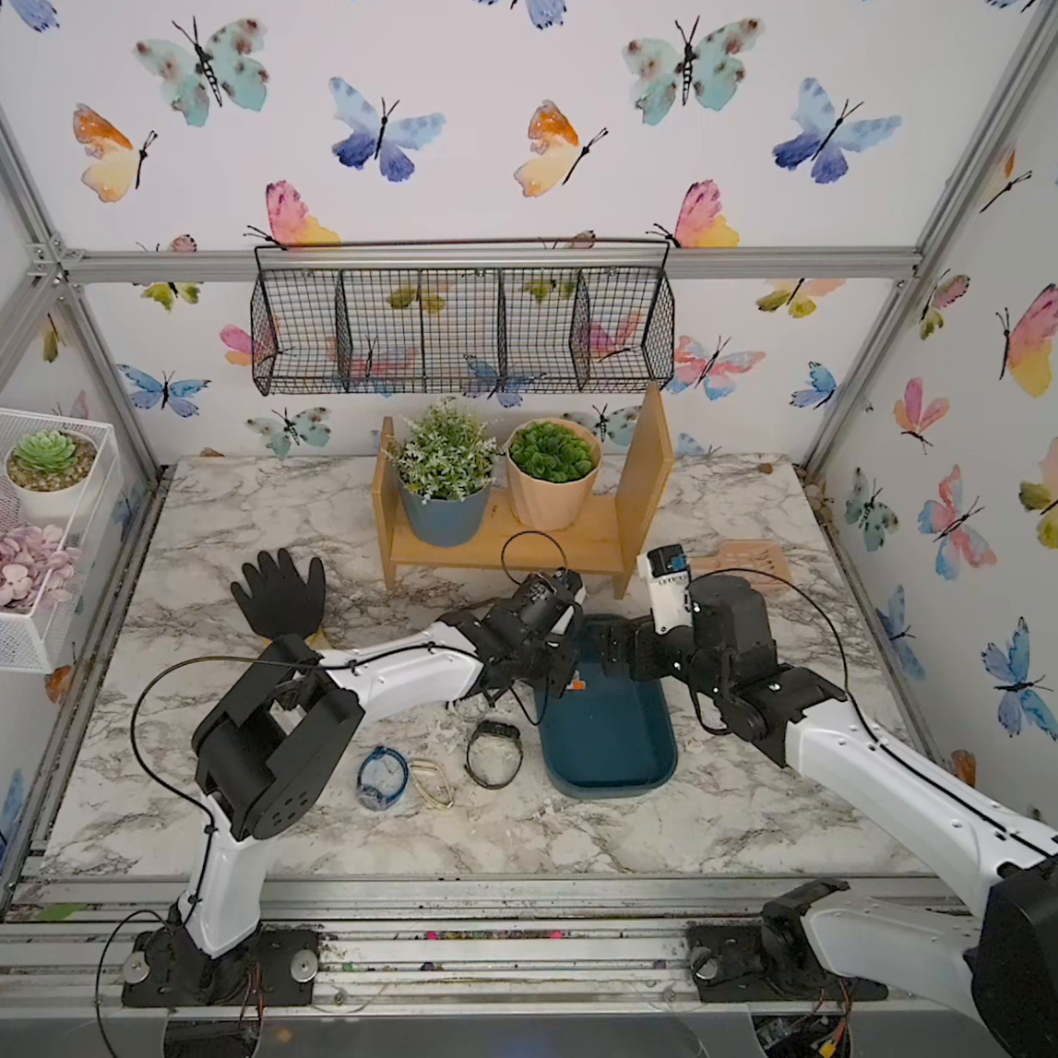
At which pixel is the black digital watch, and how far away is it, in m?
(498, 727), 0.874 m
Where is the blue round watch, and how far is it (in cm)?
(383, 773), 89.0 cm
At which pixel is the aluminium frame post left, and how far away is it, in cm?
(59, 281), 94.7 cm
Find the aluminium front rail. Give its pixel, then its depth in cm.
(390, 941), 77.9 cm
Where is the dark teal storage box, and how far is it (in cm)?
(631, 748), 90.1 cm
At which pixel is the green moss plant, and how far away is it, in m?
(549, 451), 0.981 m
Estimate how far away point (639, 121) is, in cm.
84.3
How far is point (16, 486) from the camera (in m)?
0.717
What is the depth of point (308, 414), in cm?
120.2
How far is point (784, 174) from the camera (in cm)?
88.9
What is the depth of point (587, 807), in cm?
86.5
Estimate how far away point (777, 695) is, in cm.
60.7
